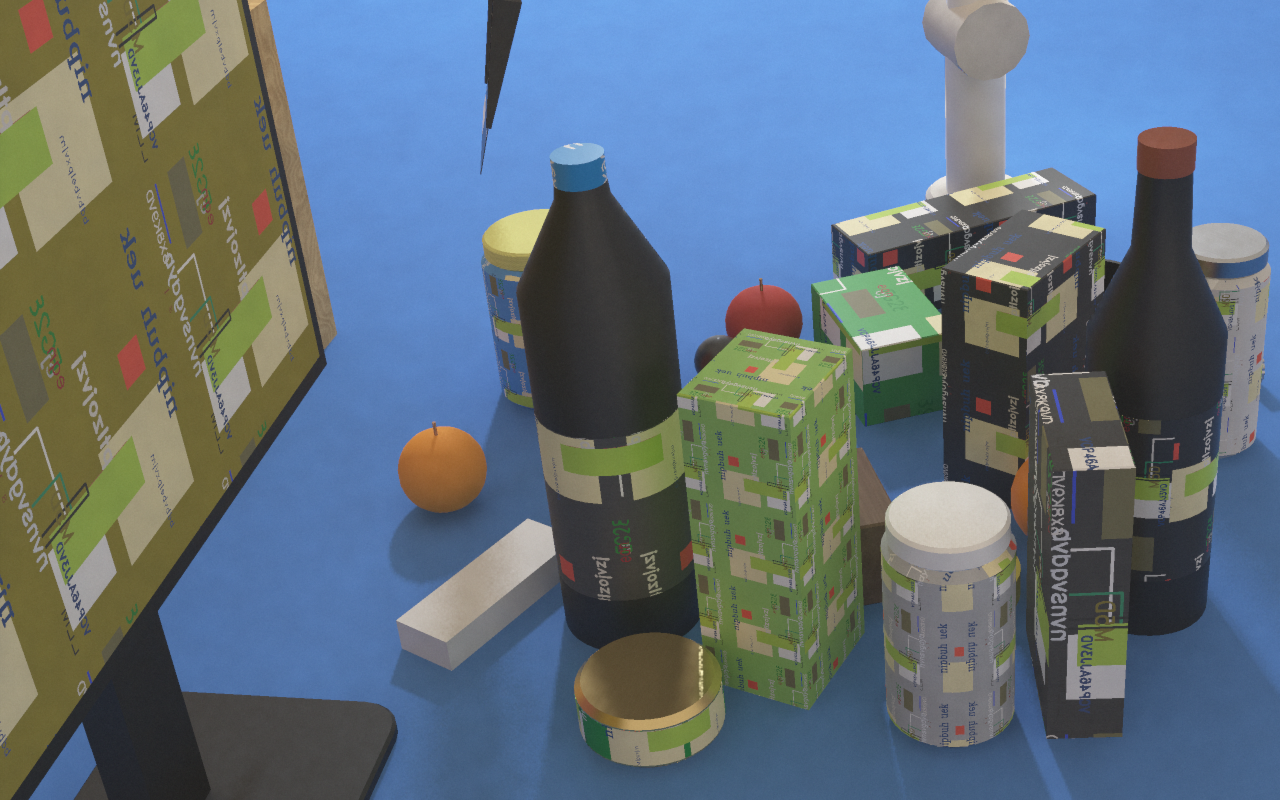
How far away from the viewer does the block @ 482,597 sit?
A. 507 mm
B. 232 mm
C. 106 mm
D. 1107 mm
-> D
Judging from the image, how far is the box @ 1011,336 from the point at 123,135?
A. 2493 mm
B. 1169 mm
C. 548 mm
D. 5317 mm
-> C
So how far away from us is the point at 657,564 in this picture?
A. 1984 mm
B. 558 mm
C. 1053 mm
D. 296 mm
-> C
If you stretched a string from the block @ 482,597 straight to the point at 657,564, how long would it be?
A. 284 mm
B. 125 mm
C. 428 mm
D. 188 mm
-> B
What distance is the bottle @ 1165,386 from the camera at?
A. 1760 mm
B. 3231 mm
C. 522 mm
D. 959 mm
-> D
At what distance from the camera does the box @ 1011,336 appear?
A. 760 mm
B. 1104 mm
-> B
